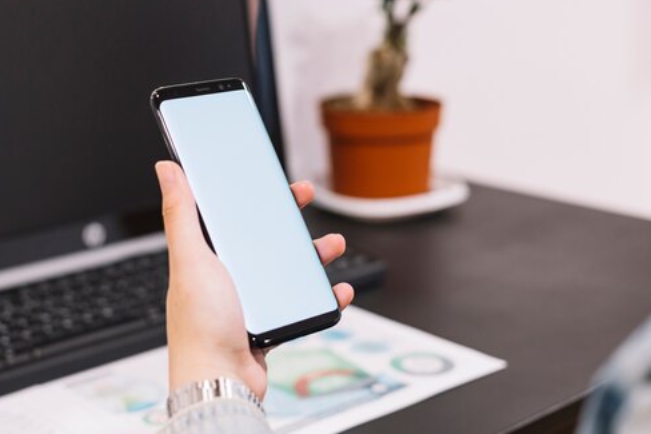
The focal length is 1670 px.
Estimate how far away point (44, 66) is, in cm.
134.4
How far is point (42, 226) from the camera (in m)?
1.343
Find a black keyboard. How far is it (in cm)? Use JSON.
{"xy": [44, 327], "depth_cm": 123.0}
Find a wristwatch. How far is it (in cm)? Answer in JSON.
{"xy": [210, 394], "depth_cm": 98.9}
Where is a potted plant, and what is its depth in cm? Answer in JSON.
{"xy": [380, 103], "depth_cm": 159.9}
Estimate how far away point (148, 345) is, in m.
1.238
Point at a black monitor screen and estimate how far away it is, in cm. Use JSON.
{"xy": [22, 88], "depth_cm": 133.1}
